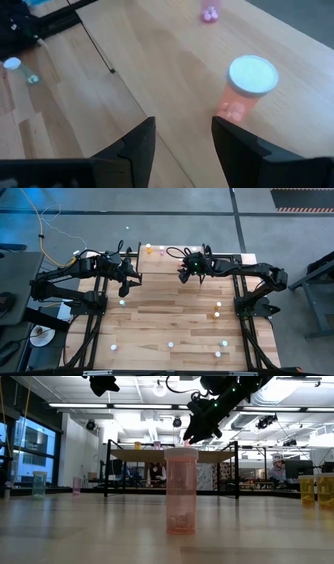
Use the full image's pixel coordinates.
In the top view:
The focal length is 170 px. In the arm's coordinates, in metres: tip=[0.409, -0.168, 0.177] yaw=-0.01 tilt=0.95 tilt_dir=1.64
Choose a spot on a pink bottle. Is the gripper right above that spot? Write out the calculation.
Pink bottle: at (245, 89)
Spot straight below the gripper: (187, 140)
Gap right in the picture: about 0.033 m
Gap up in the picture: about 0.007 m
Picture right, in the arm's axes = (cos(yaw), sin(yaw)) = (cos(-0.01), sin(-0.01)) = (1.000, -0.010)
Picture up, in the arm's axes = (-sin(yaw), cos(yaw)) = (0.010, 1.000)
Move = gap right * picture right + gap up * picture up = 0.033 * (1.000, -0.010) + 0.007 * (0.010, 1.000) = (0.033, 0.007) m
Goal = tip + move = (0.409, -0.168) + (0.033, 0.007) = (0.442, -0.161) m
Length of the move = sqrt(0.033^2 + 0.007^2) = 0.034 m
Lined up (within 0.02 m)? 0.034 >= 0.02, so no
